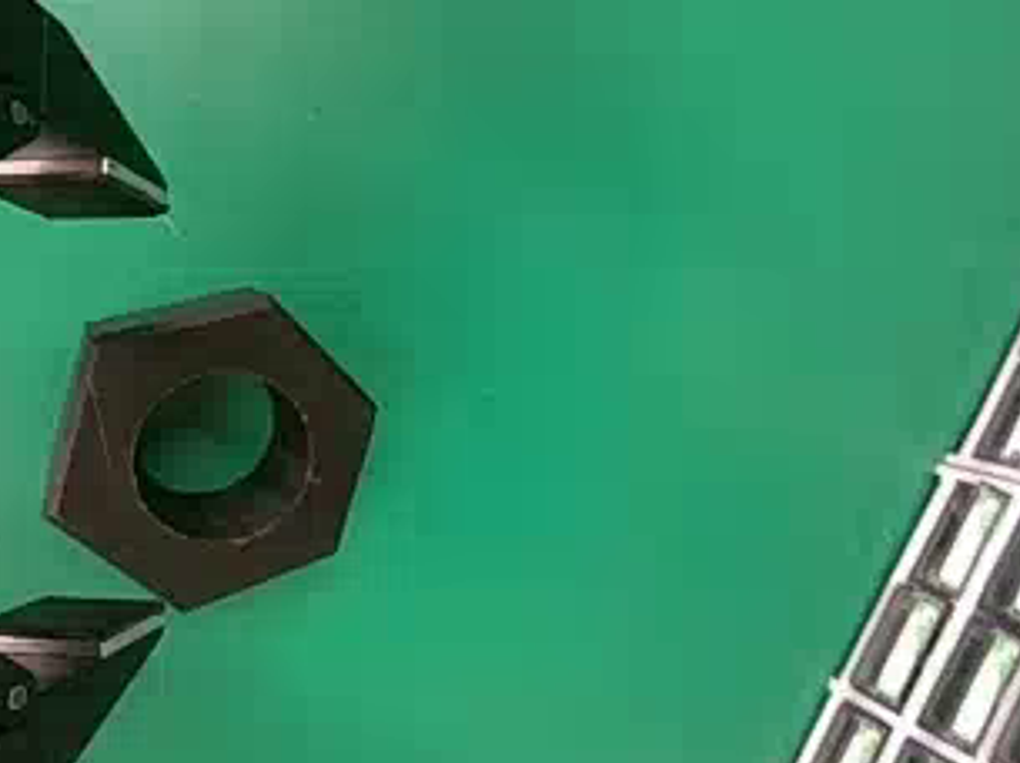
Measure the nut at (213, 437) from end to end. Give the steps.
Physical size ≈ 9.6 cm
Opposite edges: (171, 602), (252, 291)
Size in the image = √((252 − 171)² + (602 − 291)²) = 321 px
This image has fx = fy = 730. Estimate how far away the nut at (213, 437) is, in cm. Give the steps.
Distance = focal length × physical size ÷ size in the image = 730 × 9.6 ÷ 321 = 21.8 cm
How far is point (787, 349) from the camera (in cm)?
38.9
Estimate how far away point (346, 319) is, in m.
0.270
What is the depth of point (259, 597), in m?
0.273
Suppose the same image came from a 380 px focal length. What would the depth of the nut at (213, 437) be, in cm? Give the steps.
Distance = focal length × physical size ÷ size in the image = 380 × 9.6 ÷ 321 = 11.4 cm
